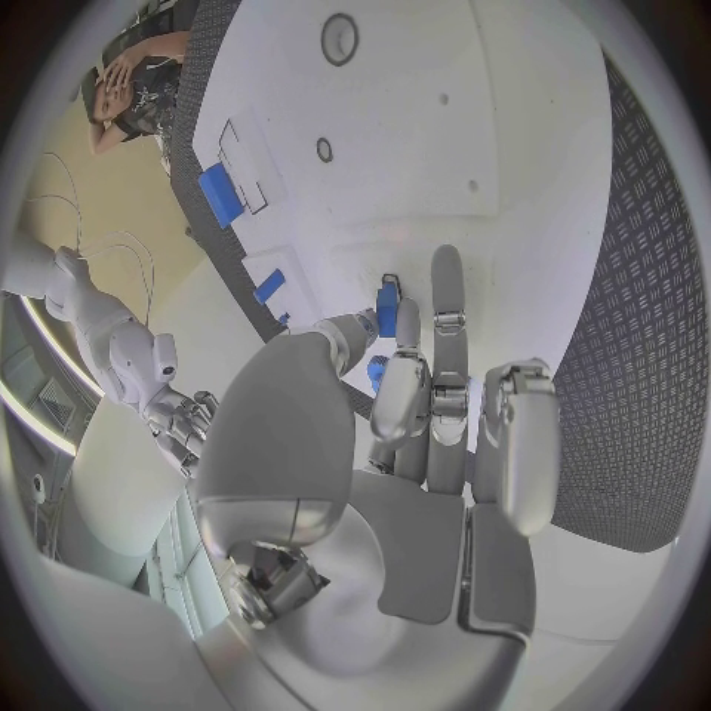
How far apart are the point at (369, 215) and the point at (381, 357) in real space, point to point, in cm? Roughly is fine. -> 13 centimeters
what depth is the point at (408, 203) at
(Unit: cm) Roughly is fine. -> 9 centimeters
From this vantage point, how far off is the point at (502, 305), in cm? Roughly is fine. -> 9 centimeters
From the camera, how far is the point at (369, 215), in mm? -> 104 millimeters
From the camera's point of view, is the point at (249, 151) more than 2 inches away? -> yes
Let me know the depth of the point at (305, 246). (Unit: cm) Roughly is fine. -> 17 centimeters
